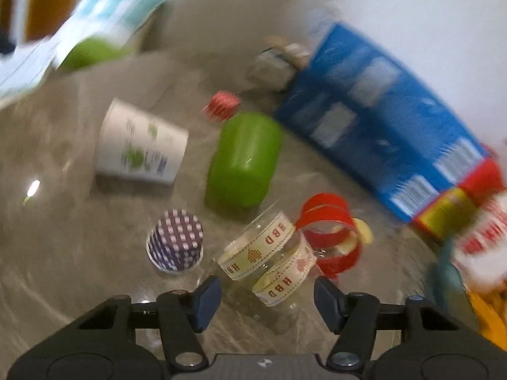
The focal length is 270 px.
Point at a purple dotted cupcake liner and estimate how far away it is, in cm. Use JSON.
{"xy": [174, 244], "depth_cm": 19.3}
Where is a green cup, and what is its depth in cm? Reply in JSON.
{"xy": [243, 160], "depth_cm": 24.6}
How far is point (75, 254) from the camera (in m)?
0.173
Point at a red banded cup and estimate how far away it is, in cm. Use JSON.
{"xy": [329, 226], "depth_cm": 23.6}
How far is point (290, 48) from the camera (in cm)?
41.4
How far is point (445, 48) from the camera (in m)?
0.428
